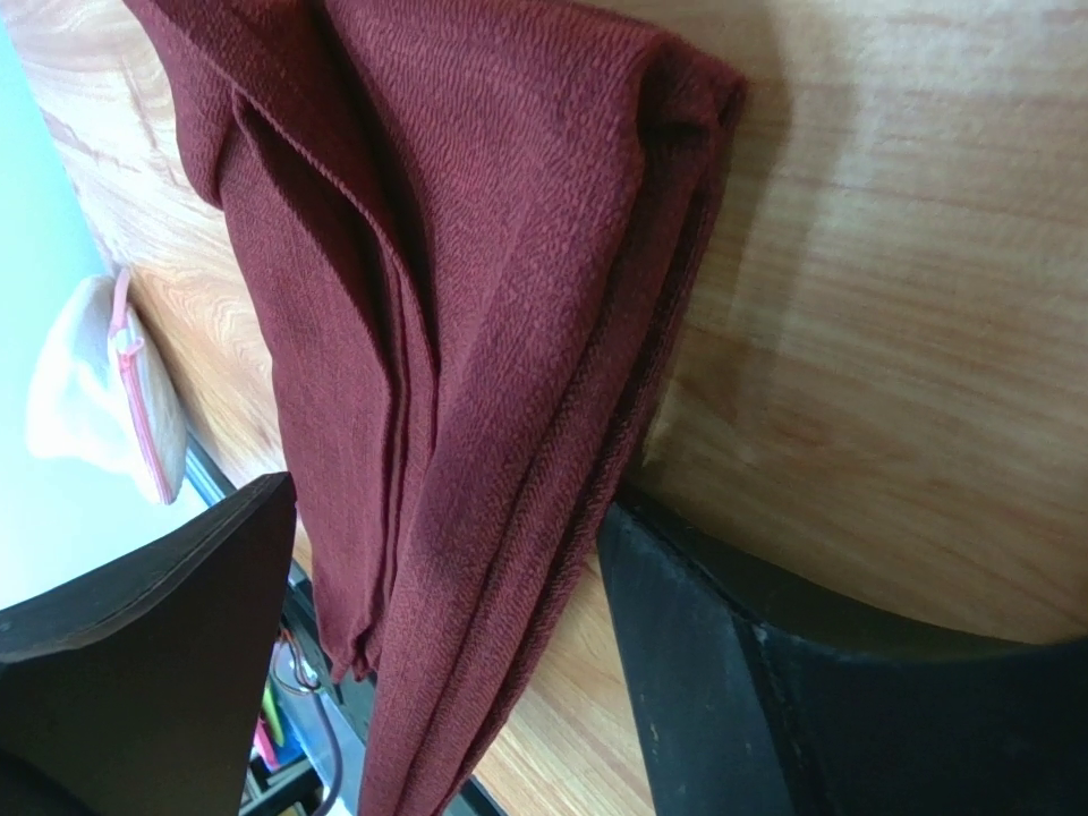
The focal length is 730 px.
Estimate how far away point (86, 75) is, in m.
0.392
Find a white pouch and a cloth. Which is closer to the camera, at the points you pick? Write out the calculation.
White pouch: pixel (105, 411), depth ≈ 55.3 cm
Cloth: pixel (484, 400), depth ≈ 12.6 cm
Depths: 12.6 < 55.3
Answer: cloth
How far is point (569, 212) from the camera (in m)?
0.102
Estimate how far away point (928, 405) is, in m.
0.088
